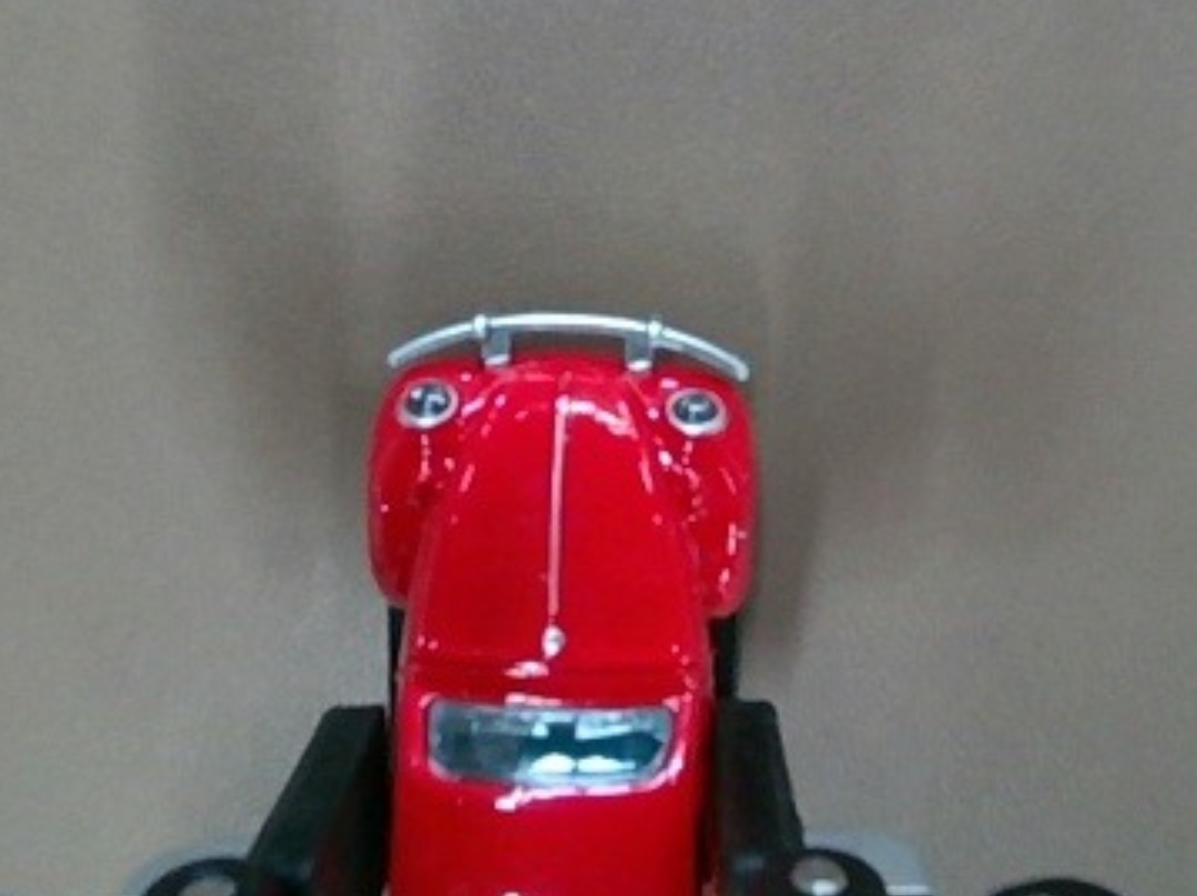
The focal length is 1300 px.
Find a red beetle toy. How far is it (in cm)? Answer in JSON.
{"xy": [566, 456], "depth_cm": 13.8}
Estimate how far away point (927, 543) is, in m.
0.168
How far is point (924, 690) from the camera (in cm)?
17.1
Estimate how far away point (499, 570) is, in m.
0.135
